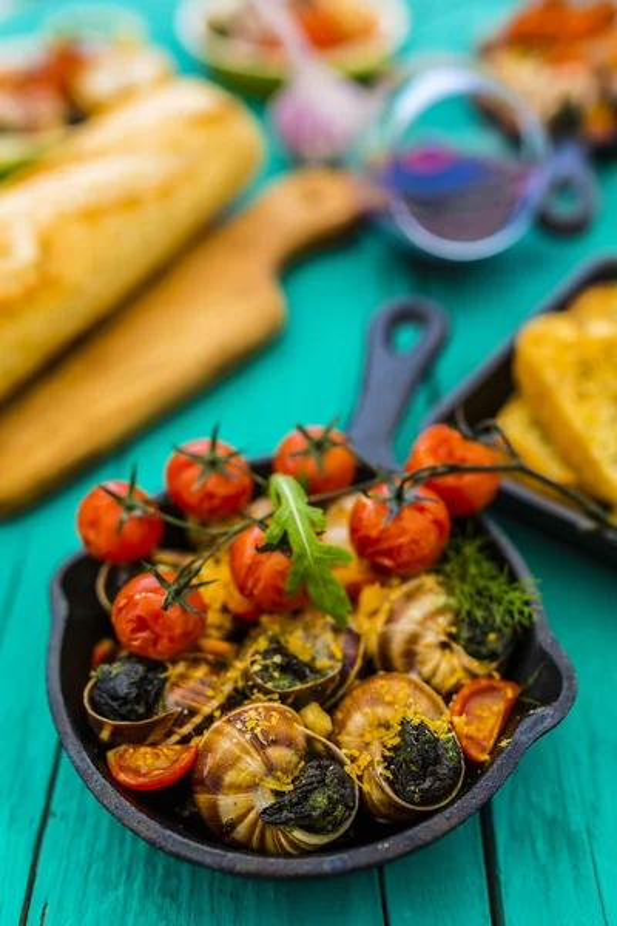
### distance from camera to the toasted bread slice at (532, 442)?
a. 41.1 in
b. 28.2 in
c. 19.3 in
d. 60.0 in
c.

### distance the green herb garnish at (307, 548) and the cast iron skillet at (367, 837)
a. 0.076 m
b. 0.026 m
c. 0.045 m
a.

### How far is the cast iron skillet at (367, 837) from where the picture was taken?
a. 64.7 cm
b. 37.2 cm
b.

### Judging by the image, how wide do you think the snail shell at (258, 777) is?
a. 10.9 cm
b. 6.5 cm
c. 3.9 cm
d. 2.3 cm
c.

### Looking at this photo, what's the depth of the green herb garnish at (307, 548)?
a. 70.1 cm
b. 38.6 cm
b.

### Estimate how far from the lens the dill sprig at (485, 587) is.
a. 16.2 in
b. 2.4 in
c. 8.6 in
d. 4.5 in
a.

